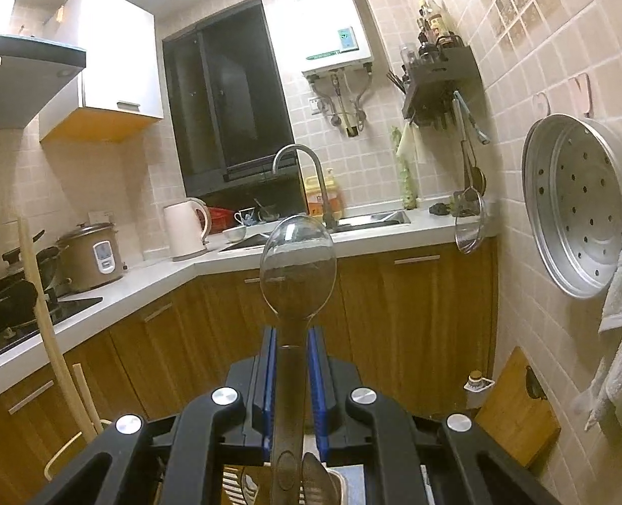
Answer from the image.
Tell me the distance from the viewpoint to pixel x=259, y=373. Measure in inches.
Roughly 3.6 in.

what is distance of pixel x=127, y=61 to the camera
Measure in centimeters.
It's about 104.5 cm away.

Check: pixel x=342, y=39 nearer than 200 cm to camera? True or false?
True

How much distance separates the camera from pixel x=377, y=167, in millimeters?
Somewhere near 1423 mm.

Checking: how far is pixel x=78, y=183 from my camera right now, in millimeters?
Its depth is about 1126 mm.

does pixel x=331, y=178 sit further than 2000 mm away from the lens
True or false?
False

